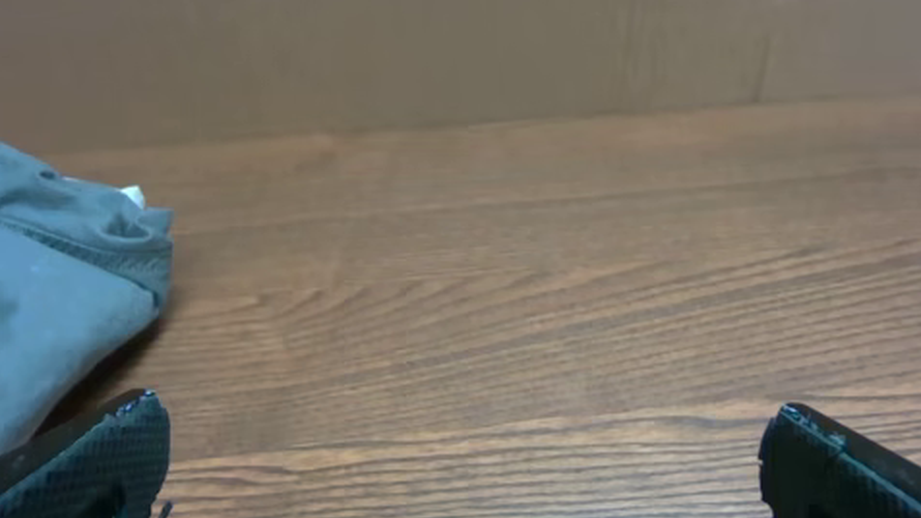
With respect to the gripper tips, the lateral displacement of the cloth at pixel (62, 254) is 21.0 cm left.
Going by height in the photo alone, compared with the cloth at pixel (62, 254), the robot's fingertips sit lower.
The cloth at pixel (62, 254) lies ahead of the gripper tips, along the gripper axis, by 20.7 cm.
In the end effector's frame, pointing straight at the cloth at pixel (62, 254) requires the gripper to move down.
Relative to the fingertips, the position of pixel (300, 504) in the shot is lower.
